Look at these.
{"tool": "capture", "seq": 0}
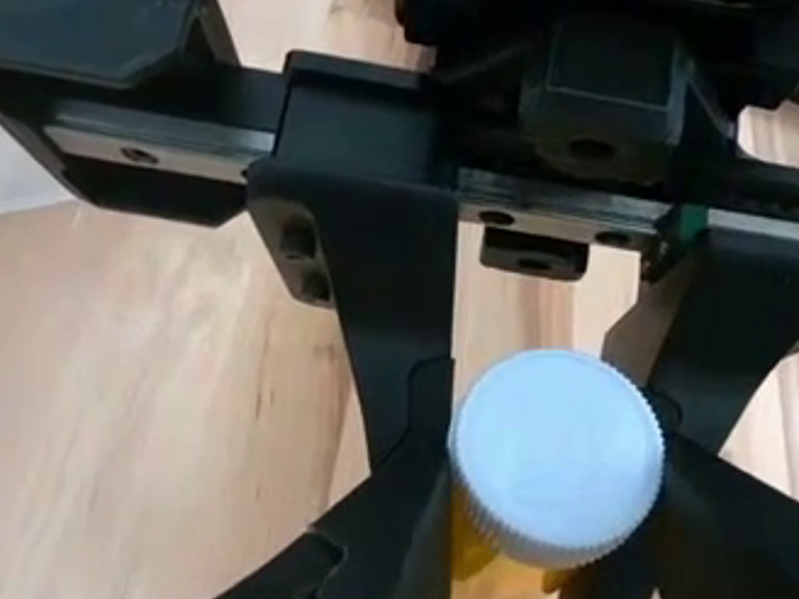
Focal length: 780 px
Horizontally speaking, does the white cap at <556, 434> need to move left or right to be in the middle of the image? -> left
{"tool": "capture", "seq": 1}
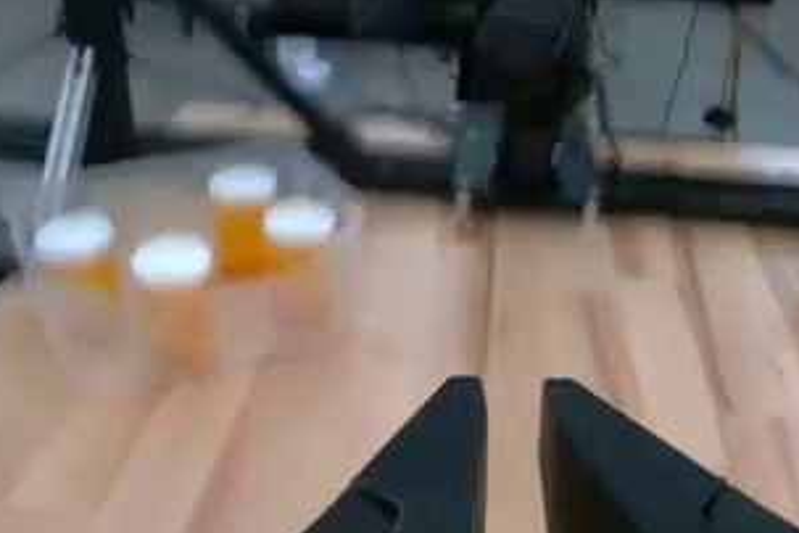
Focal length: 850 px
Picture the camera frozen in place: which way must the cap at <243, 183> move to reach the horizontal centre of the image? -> right
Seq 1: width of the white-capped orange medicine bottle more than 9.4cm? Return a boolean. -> false
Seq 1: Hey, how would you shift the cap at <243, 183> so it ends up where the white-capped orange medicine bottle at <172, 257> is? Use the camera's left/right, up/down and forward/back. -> left by 1.9cm; down by 5.1cm; back by 9.2cm
